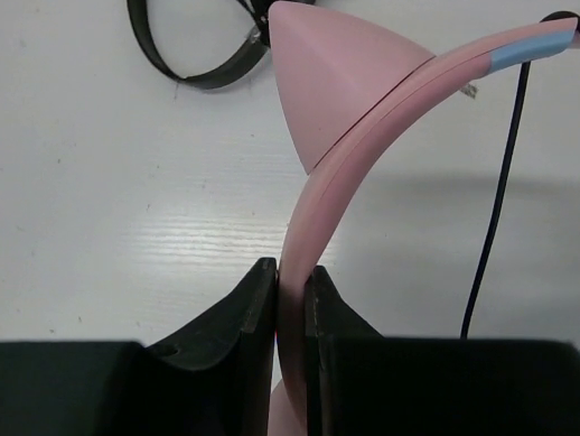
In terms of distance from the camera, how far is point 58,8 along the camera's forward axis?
1.327 feet

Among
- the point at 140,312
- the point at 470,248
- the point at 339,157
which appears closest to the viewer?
the point at 339,157

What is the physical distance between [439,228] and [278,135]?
15.1 cm

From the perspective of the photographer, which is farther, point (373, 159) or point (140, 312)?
point (140, 312)

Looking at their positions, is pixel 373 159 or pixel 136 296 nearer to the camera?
pixel 373 159

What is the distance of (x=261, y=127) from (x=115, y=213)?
0.14 metres

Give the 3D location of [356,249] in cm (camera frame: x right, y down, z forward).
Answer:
(5.3, 2.5, 34.9)

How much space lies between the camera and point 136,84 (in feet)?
1.27

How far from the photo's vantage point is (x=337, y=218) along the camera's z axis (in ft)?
0.39

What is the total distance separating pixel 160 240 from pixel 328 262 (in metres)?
0.14

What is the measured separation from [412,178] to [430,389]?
0.33 m

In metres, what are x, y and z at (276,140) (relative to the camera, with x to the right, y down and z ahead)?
(-0.011, -0.064, 0.367)

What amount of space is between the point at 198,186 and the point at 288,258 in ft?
0.86

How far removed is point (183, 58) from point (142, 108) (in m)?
0.06

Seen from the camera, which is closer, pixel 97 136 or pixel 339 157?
pixel 339 157

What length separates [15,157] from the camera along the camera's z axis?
0.39m

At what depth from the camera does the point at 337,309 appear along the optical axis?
0.10 m

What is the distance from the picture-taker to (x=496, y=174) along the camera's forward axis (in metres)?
0.34

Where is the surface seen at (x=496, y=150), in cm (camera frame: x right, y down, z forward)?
(16.5, -5.4, 34.3)

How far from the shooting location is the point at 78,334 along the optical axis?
37.0 cm

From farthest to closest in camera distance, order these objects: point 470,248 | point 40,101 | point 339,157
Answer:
point 40,101 > point 470,248 > point 339,157

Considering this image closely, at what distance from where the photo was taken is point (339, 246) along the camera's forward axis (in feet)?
1.15

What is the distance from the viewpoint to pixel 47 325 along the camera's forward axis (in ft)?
1.23
